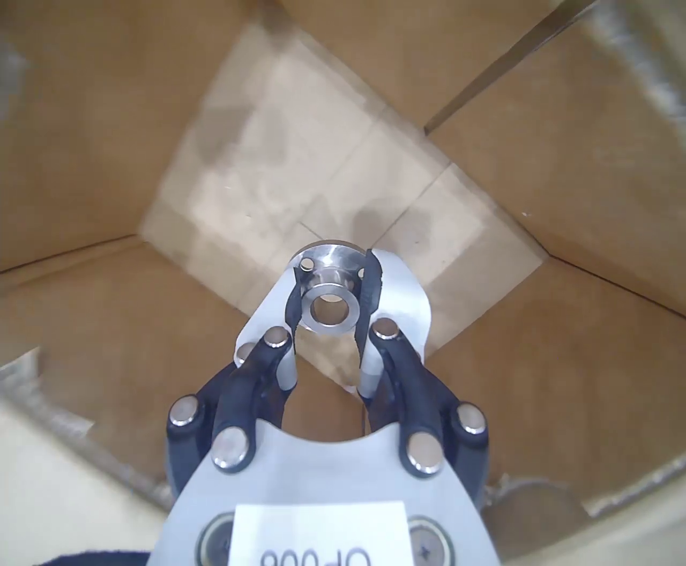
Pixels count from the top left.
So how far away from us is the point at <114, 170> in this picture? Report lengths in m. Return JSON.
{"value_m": 0.172}
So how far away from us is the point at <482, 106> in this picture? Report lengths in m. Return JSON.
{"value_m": 0.099}
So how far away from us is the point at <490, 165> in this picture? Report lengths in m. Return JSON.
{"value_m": 0.139}
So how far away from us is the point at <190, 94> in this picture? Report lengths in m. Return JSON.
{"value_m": 0.181}
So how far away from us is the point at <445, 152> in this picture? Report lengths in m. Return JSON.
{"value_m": 0.179}
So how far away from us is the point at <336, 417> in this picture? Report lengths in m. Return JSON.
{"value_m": 0.232}
